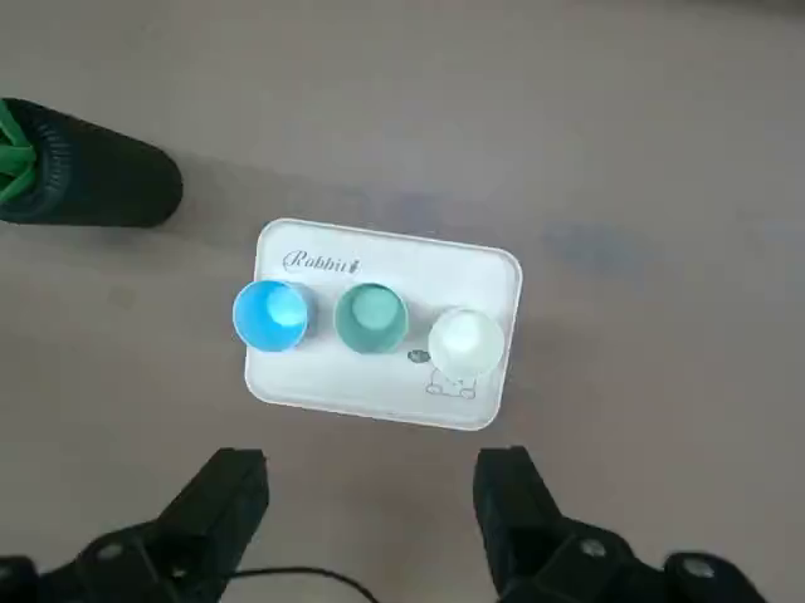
Query: Based on the image, is the small white plastic cup near x=466, y=339 less than 20 centimeters across? Write 1 for yes and 0 for no.
Result: 1
Query: If the robot picked up the small blue cup near x=272, y=313, which horizontal direction would it need to carry it to reach the small white plastic cup near x=466, y=339?
Result: right
Query: Given a maximum jaw aperture of 15 centimeters, is the green cup near x=370, y=313 too wide to be grasped between the jaws? Write 1 for yes and 0 for no.
Result: 0
Query: So in this shot, is the white tray near x=437, y=275 right or left of the small blue cup near x=272, y=313?
Result: right
